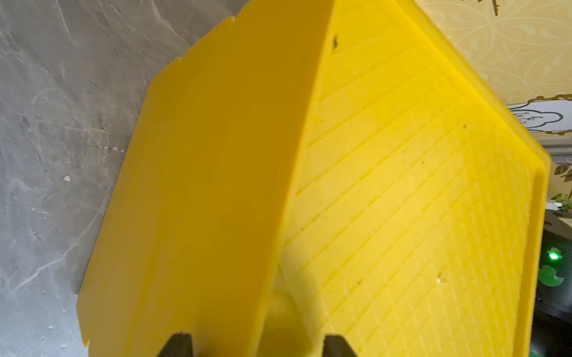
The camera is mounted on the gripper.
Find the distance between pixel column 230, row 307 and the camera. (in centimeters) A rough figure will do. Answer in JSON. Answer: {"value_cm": 9}
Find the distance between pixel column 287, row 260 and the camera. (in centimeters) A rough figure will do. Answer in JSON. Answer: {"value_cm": 10}
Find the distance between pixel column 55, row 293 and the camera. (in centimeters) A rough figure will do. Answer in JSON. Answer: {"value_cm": 23}
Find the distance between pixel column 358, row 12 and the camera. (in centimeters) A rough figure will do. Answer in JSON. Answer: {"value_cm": 11}
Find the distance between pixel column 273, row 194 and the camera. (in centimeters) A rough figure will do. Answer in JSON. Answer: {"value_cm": 9}
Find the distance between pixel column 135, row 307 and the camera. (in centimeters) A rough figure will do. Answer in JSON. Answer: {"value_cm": 14}
